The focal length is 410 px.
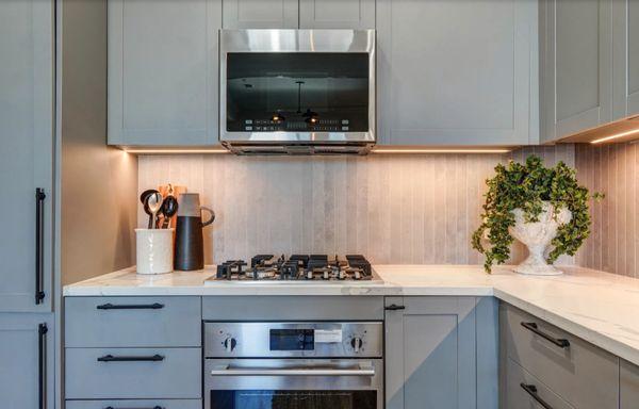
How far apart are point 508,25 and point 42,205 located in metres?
2.06

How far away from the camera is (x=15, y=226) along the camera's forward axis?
59.3 inches

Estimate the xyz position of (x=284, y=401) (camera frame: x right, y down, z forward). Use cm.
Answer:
(-13, 74, 153)

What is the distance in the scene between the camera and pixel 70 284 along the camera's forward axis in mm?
1557

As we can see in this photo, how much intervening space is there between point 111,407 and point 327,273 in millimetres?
952

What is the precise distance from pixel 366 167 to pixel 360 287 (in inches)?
30.3

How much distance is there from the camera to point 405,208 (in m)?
2.10

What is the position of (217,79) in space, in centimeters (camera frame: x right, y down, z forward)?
(-46, -56, 182)

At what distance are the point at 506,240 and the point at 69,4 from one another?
2.03m

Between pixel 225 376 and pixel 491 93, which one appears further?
pixel 491 93

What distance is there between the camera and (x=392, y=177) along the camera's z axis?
2.10m

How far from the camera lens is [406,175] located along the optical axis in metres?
2.10

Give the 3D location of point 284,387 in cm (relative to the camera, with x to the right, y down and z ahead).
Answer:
(-13, 68, 151)

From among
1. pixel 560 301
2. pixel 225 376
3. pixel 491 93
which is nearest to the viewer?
pixel 560 301

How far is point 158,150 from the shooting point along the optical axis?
200cm

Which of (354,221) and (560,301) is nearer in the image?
(560,301)

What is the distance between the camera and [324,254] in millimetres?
2096

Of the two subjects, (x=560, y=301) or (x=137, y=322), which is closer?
(x=560, y=301)

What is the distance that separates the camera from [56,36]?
5.08 ft

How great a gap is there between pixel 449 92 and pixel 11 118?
1761 mm

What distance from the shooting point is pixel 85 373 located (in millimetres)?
1526

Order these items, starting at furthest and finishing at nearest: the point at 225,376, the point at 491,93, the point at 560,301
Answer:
the point at 491,93 > the point at 225,376 > the point at 560,301

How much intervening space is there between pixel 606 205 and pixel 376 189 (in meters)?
1.04
